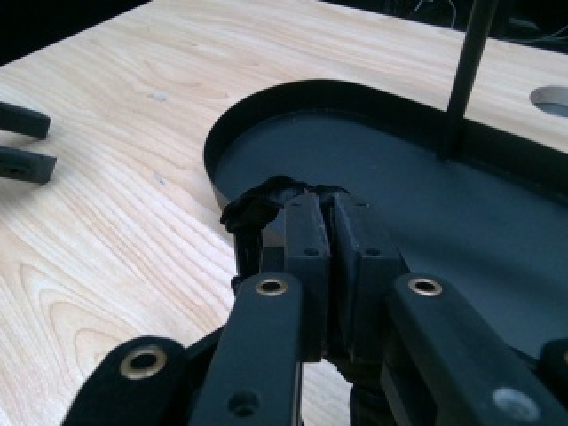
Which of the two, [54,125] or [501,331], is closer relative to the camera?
[501,331]

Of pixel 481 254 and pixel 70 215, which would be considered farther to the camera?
pixel 70 215

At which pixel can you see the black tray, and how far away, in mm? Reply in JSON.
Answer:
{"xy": [213, 146], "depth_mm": 294}

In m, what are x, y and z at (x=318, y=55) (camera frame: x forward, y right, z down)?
(0.412, 0.037, -0.169)

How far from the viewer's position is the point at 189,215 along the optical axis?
27.4 cm

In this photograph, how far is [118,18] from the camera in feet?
1.756

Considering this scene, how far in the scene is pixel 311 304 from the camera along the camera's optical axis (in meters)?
0.081

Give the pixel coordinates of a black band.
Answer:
(261,208)

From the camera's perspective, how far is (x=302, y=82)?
0.320m

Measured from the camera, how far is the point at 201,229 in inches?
10.40

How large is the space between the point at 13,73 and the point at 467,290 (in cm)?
52.4

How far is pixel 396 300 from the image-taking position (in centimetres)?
7.0

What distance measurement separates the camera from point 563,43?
4.928 feet

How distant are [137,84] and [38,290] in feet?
0.812

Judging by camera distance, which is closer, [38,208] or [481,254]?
[481,254]

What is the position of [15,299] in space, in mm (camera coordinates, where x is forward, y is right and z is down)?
(241, -166, 53)

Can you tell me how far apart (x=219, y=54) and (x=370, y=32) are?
17.3 centimetres

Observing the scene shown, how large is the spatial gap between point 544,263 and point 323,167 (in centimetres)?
15.3

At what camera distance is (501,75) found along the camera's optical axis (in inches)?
13.93
